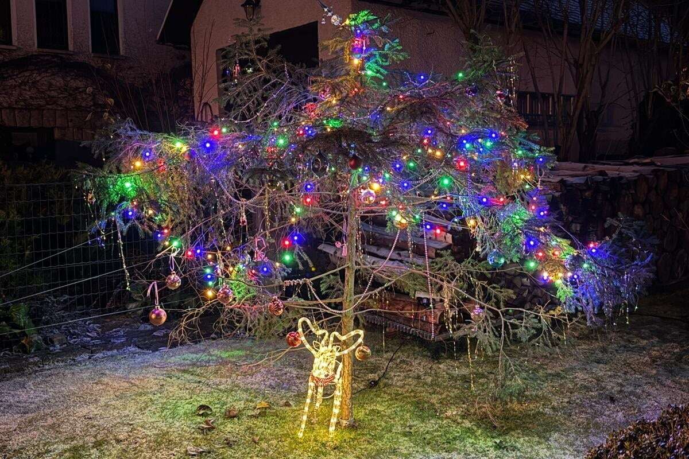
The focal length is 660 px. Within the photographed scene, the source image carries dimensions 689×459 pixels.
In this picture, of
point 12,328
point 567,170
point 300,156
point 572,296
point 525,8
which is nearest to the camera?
point 300,156

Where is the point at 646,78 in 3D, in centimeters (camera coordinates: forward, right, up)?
(1431, 658, 329)

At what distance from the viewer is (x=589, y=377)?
5648 millimetres

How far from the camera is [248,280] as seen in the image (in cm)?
471

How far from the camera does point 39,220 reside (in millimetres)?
7410

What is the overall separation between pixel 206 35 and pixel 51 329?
23.5 ft

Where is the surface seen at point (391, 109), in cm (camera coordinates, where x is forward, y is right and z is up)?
(383, 27, 70)

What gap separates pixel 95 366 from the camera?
6121 mm

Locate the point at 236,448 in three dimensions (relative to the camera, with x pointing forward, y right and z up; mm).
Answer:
(4266, -698, -1424)

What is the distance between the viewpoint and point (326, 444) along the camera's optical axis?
431cm

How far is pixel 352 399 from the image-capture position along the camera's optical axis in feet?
16.7

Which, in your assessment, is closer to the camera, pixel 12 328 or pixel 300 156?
pixel 300 156

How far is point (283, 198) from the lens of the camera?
15.3 feet

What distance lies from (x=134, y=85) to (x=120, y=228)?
9531 mm

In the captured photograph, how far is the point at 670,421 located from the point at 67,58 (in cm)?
1282

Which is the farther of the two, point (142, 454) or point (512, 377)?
point (512, 377)

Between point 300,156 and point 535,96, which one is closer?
point 300,156

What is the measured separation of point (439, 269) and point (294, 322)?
4.99ft

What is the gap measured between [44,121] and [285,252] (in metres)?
9.36

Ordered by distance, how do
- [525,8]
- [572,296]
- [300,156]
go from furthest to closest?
[525,8] → [572,296] → [300,156]

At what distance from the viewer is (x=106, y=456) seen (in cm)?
421

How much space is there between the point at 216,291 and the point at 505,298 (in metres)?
2.45

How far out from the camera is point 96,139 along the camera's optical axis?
15.1 feet
